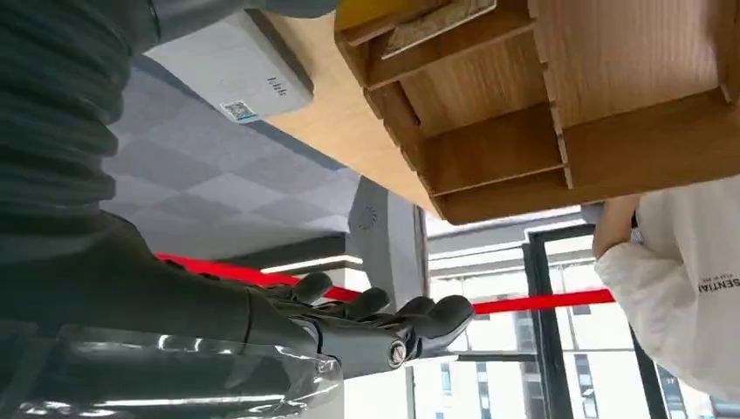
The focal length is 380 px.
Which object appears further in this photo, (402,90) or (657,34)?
(402,90)

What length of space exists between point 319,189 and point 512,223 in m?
1.941

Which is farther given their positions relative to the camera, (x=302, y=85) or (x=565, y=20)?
(x=302, y=85)

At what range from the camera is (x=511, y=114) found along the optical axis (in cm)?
28.2

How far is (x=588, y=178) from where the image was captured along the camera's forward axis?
26.4 centimetres

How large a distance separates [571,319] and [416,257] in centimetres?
240.5

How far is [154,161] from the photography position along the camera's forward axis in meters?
2.161

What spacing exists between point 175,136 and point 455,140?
6.385 ft

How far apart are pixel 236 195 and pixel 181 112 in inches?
39.72

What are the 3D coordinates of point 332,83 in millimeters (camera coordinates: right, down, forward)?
(-35, -120, 351)

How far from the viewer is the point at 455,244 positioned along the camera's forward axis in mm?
3781

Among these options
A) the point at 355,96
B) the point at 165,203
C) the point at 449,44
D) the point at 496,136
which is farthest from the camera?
the point at 165,203

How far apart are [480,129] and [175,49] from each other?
0.232m

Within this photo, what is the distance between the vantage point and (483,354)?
3.570 metres

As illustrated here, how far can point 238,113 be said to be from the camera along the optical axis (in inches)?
13.48

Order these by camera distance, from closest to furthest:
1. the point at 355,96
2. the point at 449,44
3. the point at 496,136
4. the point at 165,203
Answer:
the point at 449,44 < the point at 496,136 < the point at 355,96 < the point at 165,203

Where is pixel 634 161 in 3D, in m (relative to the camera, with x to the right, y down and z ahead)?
(0.178, -0.034, 0.252)

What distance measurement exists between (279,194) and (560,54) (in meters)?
2.529

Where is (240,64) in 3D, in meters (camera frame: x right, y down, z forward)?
(-0.098, -0.112, 0.284)

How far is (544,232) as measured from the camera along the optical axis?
3.561 m

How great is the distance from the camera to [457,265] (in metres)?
3.999

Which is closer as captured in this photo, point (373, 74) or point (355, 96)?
point (373, 74)

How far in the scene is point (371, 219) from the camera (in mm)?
1501
